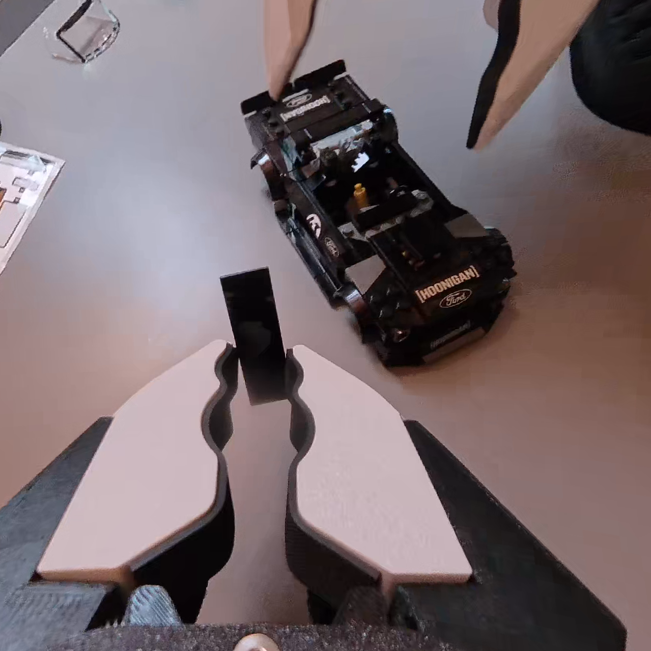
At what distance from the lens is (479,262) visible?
196 mm

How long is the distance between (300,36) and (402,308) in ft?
0.34

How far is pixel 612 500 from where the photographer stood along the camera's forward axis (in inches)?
6.95

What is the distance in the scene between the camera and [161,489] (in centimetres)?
6.8

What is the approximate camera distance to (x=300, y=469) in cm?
7.8

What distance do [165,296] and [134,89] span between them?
0.566 ft

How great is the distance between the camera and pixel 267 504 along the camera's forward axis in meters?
0.17

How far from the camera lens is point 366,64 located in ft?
1.00

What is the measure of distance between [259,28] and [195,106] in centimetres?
8.6

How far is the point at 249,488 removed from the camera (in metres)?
0.17

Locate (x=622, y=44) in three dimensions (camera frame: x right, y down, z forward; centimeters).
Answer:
(15.9, -15.1, 28.1)

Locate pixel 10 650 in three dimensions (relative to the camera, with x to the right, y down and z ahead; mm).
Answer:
(-40, 42, 42)

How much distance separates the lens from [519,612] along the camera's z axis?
0.06 metres

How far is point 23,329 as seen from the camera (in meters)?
0.20

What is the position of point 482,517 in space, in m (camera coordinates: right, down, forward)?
(0.027, 0.035, 0.073)
